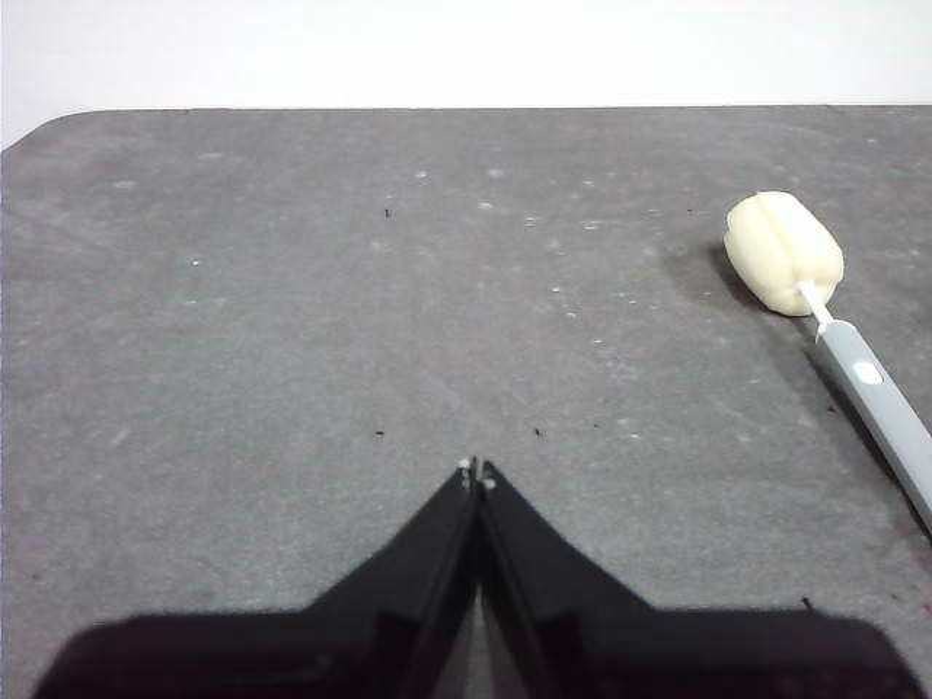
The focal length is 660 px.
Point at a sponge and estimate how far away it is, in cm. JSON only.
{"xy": [778, 246], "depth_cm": 37.2}
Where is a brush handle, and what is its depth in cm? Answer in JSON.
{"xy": [900, 436], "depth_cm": 28.4}
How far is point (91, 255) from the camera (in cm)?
43.0
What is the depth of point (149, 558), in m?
0.244
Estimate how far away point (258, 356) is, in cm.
34.6
